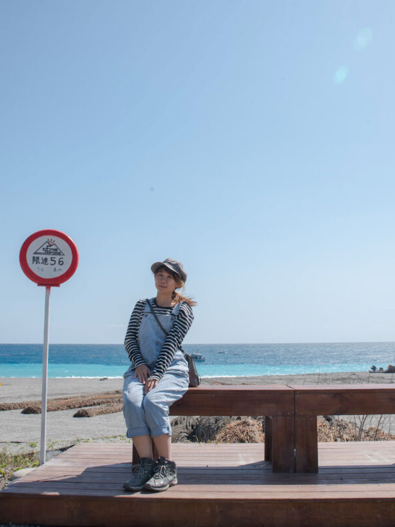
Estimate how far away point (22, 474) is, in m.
4.098
